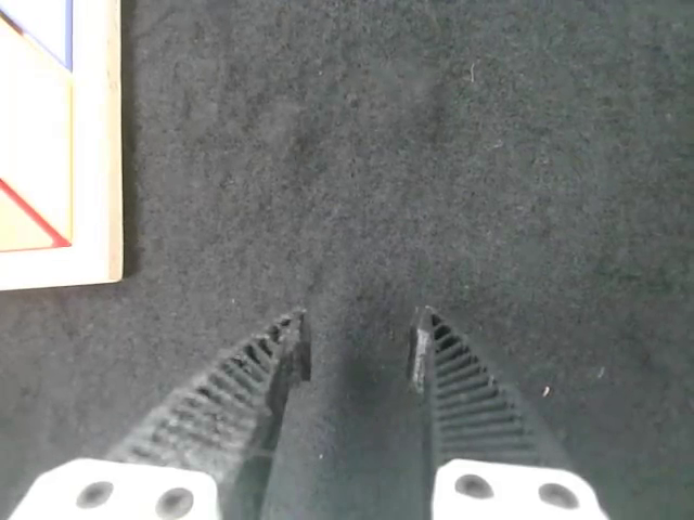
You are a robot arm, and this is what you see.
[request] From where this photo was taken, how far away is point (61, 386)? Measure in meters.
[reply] Roughly 0.161 m.
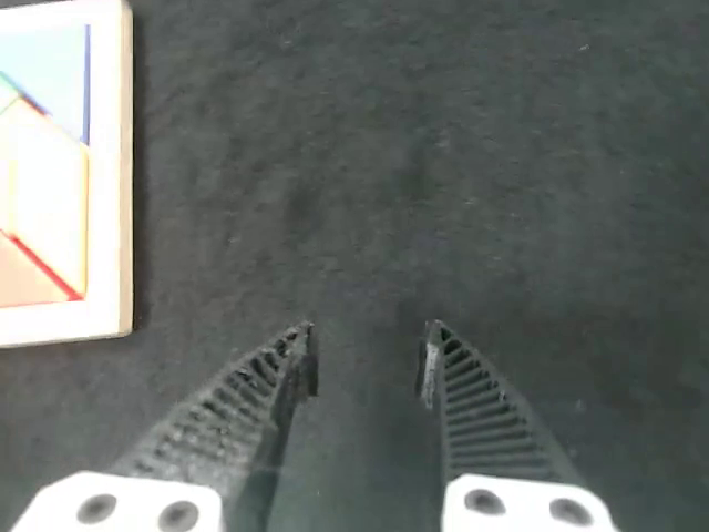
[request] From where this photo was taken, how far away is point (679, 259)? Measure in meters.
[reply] Roughly 0.160 m.
